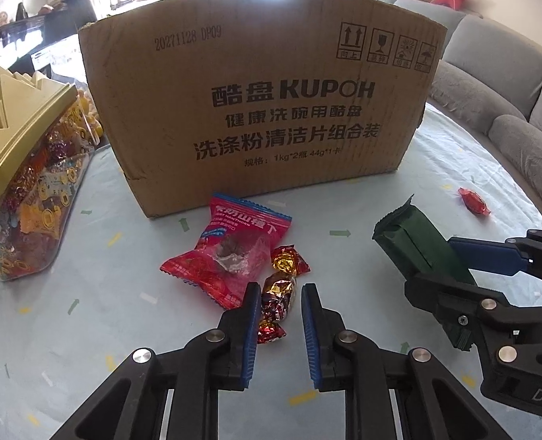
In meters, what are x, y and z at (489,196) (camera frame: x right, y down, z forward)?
(0.253, -0.031, 0.198)

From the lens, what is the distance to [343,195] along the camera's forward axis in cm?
19.3

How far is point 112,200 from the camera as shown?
193 millimetres

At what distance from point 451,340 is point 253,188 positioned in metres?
0.166

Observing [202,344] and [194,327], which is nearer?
[202,344]

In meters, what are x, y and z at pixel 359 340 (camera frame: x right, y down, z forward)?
(0.030, 0.041, 0.072)

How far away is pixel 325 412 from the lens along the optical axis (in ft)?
0.312

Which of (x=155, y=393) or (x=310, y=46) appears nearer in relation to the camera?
(x=155, y=393)

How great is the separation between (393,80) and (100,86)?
0.177 meters

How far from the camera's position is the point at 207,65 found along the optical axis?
0.337 feet

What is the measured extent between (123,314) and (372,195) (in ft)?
0.685

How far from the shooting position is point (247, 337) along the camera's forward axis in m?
0.078

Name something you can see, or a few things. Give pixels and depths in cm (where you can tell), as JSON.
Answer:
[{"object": "gold lid", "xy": [13, 165]}, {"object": "pale tablecloth", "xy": [84, 316], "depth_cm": 12.4}, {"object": "green packet", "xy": [414, 245], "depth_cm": 11.3}, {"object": "grey sofa", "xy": [522, 77]}, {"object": "red snack packet", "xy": [224, 260], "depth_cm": 12.9}]

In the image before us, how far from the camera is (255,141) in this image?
0.493 feet

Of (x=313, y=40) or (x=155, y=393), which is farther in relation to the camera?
(x=313, y=40)

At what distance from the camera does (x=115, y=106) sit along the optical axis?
0.333 ft

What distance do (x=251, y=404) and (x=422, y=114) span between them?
235 millimetres

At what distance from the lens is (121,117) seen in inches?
4.24
